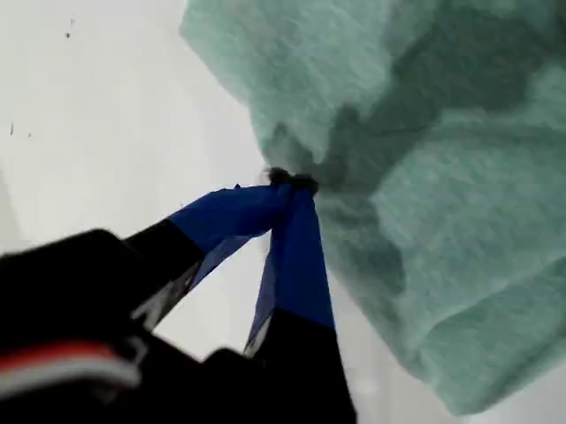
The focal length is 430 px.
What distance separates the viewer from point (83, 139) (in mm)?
259

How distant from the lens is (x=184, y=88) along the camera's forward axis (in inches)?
8.46

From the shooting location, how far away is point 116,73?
0.24 m

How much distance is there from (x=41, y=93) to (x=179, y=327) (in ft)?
0.55

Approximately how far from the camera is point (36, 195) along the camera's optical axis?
0.29 metres

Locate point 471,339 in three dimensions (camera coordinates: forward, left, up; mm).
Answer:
(162, -71, -47)

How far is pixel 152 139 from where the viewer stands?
0.23 metres

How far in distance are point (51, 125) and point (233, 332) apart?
171mm

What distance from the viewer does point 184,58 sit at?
212 mm

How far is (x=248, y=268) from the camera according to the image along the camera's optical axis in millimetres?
215

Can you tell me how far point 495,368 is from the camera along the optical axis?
15.9 centimetres

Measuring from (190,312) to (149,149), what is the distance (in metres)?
0.09

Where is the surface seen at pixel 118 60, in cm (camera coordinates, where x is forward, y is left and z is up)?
(23.5, 8.7, 8.2)

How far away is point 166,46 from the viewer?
21.6 cm

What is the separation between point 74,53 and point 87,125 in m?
0.04

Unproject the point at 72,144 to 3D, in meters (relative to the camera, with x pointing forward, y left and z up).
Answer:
(0.264, 0.126, 0.041)

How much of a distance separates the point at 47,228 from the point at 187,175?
0.433ft

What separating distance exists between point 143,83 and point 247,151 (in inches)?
2.86
